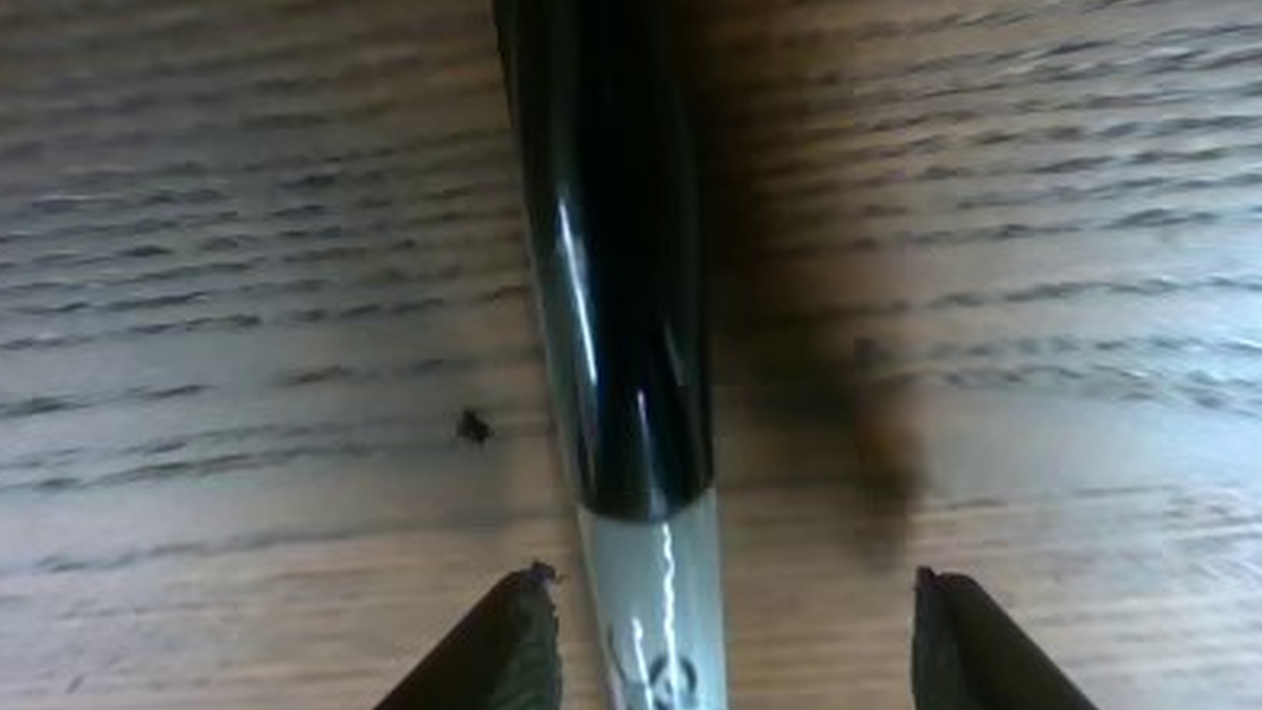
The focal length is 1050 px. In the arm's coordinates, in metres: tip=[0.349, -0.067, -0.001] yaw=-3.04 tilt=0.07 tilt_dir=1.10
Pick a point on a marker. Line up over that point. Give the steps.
Marker: at (598, 114)
Spot straight below the gripper: (741, 600)
Offset right in the image ≈ -0.010 m
Offset up in the image ≈ 0.048 m
Image right, in the arm's axes = (cos(yaw), sin(yaw)) = (cos(-3.04), sin(-3.04)) = (-0.995, -0.101)
Image up, in the arm's axes = (-sin(yaw), cos(yaw)) = (0.101, -0.995)
Move = offset right * image right + offset up * image up = -0.010 * (-0.995, -0.101) + 0.048 * (0.101, -0.995) = (0.015, -0.047) m
New position = tip + move = (0.349, -0.067) + (0.015, -0.047) = (0.364, -0.114) m
Length of the move = sqrt(0.015^2 + (-0.047)^2) = 0.049 m
Lined up before moving (within 0.02 m)? 0.049 >= 0.02, so no
